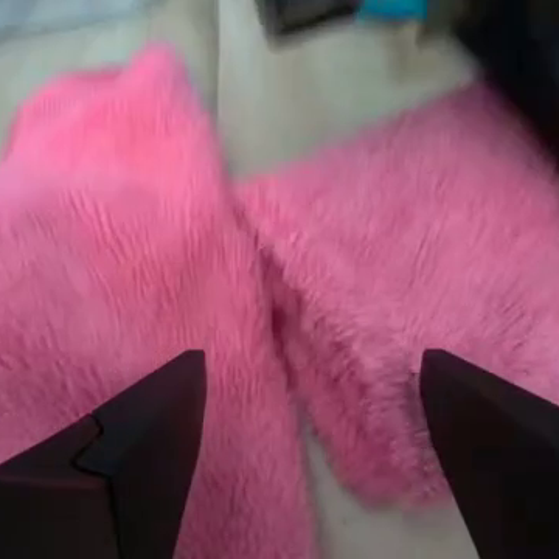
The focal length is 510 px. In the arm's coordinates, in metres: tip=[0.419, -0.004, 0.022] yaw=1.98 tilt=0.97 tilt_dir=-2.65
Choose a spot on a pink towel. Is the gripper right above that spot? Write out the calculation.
Pink towel: at (309, 361)
Where the gripper would land: (326, 385)
Gap right in the picture ≈ -0.004 m
Gap up in the picture ≈ 0.007 m
Picture right, in the arm's axes = (cos(yaw), sin(yaw)) = (cos(1.98), sin(1.98)) = (-0.398, 0.917)
Picture up, in the arm's axes = (-sin(yaw), cos(yaw)) = (-0.917, -0.398)
Move = gap right × picture right + gap up × picture up = -0.004 × (-0.398, 0.917) + 0.007 × (-0.917, -0.398) = (-0.005, -0.006) m
Target = tip + move = (0.419, -0.004) + (-0.005, -0.006) = (0.414, -0.010) m
Length of the move = √((-0.005)² + (-0.006)²) = 0.008 m
Lined up (within 0.02 m)? 0.008 < 0.02, so yes
